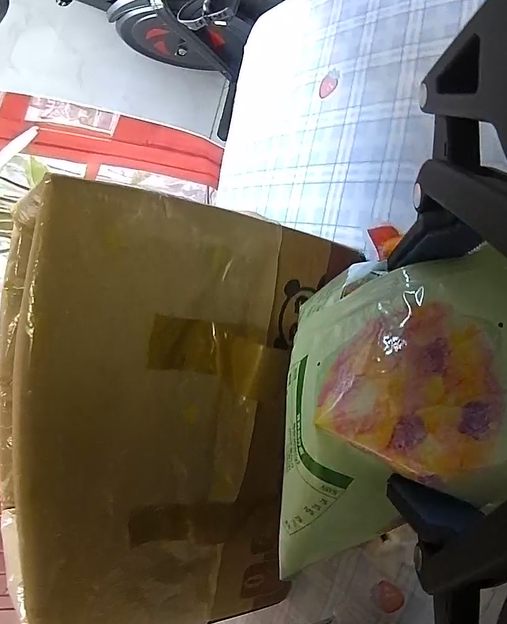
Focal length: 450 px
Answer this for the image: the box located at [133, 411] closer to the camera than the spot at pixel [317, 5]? yep
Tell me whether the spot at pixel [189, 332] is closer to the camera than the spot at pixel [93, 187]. nope
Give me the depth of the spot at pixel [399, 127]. approximately 29.0 cm
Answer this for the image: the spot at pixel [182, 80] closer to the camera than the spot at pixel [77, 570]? nope
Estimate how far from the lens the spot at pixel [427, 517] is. approximately 8.9 cm
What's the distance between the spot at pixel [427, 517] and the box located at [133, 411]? approximately 16.9 cm
